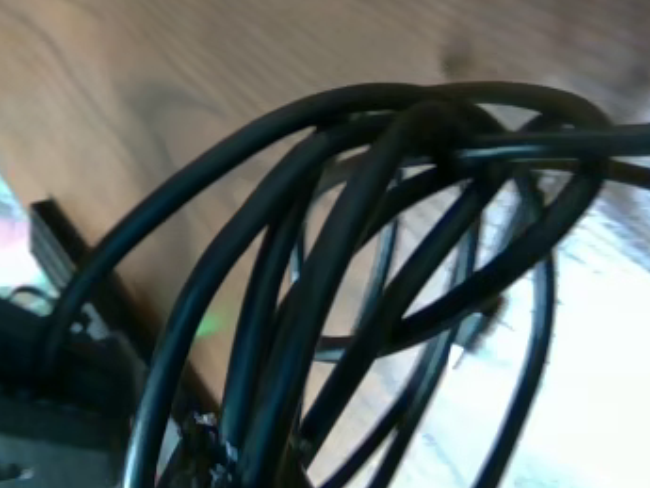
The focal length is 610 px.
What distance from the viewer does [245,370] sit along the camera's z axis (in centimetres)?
8.3

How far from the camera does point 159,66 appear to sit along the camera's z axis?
0.361 meters

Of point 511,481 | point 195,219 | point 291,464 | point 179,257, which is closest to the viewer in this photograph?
point 291,464

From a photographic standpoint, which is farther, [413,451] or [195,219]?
[195,219]

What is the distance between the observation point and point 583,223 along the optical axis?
8.25 inches

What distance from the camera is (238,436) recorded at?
0.263ft

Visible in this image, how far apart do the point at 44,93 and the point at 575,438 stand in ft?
1.534

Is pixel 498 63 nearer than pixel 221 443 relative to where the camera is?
No

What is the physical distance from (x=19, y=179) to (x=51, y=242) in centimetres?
12.5

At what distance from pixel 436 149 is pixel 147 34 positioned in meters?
0.303

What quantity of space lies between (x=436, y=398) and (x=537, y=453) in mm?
45

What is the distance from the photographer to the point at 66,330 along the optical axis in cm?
10.2

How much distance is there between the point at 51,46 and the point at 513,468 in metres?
0.438

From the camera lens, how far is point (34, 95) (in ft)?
1.696

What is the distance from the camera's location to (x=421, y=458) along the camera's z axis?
0.935ft

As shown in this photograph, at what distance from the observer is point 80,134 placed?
0.467 metres

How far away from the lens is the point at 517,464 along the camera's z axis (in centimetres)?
24.9

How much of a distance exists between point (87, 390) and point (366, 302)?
19.1 centimetres

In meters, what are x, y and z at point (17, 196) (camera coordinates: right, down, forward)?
(-0.331, -0.052, 0.619)

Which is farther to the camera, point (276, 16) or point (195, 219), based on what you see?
point (195, 219)

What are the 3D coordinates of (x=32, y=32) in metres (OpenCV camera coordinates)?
(-0.247, -0.180, 0.488)

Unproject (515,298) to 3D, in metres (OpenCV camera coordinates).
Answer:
(0.066, 0.020, 0.232)

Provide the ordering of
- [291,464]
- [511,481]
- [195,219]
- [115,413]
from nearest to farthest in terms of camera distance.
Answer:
[291,464]
[115,413]
[511,481]
[195,219]
